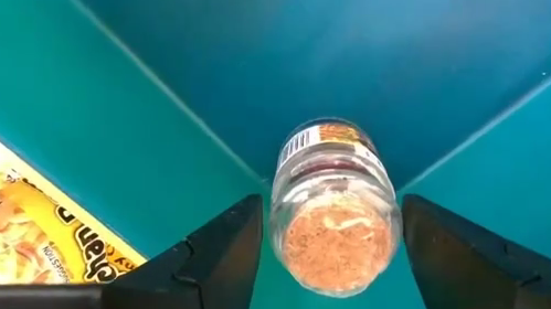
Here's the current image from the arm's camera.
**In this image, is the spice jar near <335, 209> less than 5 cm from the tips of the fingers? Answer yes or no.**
Yes.

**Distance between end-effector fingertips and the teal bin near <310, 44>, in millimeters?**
Roughly 64 mm.

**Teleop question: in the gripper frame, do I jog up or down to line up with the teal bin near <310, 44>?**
Up.

